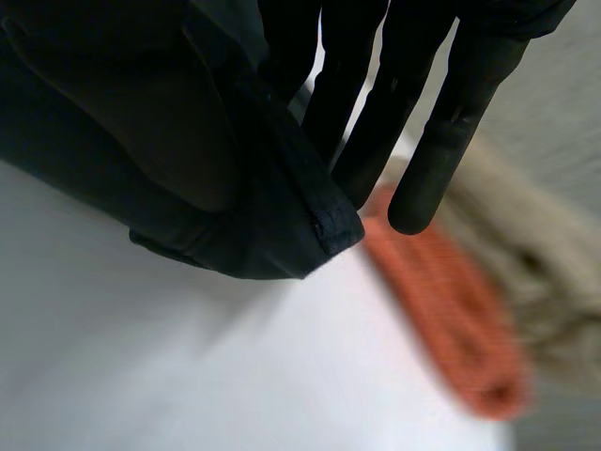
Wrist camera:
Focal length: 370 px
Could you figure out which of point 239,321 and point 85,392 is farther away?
point 239,321
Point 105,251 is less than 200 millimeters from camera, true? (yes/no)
yes
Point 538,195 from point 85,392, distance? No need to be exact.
256 millimeters
